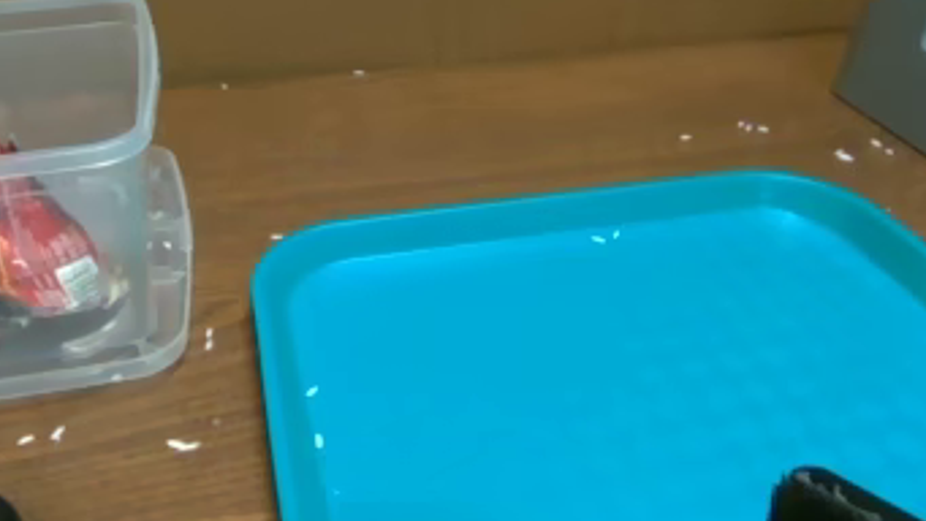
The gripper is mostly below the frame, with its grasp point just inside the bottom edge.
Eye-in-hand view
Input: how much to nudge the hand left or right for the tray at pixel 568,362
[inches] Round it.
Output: About 4 in to the right.
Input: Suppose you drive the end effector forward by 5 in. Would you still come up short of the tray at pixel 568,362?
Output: yes
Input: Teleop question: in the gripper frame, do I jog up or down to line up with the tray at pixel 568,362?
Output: It's down in the gripper's frame.
